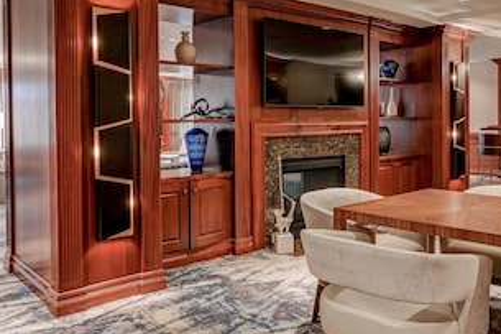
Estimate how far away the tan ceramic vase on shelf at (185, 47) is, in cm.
453.9
